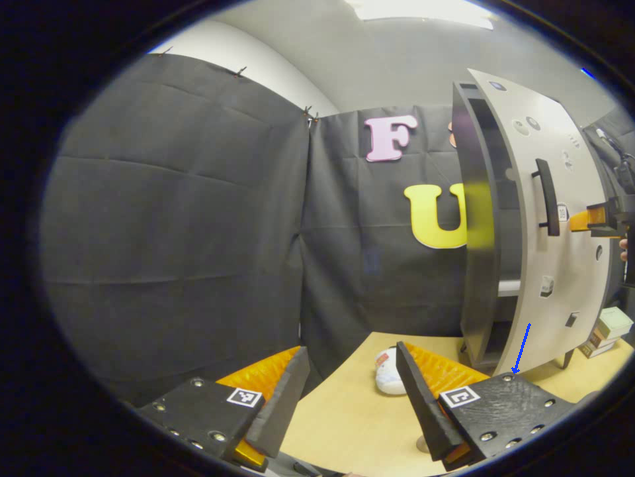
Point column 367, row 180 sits 39.1 inches from the camera.
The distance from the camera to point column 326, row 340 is 41.6 inches.
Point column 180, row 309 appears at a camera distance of 21.9 inches.
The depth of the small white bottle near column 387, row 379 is 16.0 inches.
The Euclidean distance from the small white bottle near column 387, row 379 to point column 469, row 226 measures 23.6 inches.
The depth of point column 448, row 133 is 32.7 inches.
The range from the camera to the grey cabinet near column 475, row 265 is 19.0 inches.
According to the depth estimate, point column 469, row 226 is 22.7 inches from the camera.
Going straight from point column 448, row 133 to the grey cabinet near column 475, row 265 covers 33.1 inches.
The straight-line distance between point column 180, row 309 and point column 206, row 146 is 25.9 inches.
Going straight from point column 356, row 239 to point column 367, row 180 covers 13.4 inches.
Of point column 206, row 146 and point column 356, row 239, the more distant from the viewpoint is point column 356, row 239.
